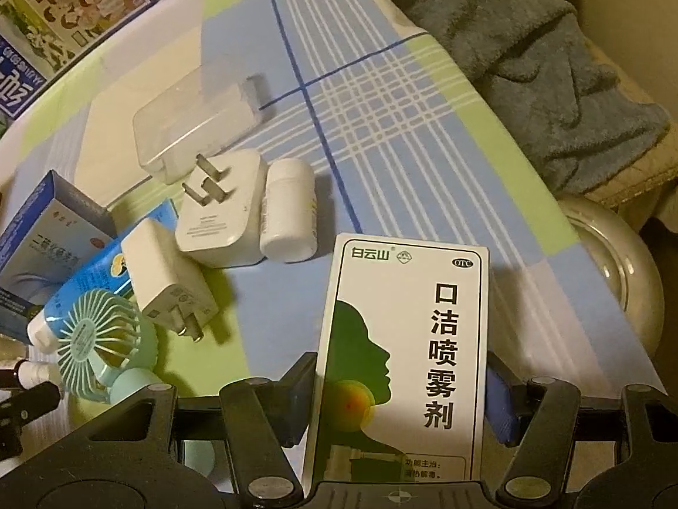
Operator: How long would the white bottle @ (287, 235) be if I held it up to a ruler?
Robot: 0.053 meters
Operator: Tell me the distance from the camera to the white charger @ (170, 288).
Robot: 0.186 meters
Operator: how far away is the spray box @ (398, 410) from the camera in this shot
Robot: 0.115 meters
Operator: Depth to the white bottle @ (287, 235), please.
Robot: 0.200 meters
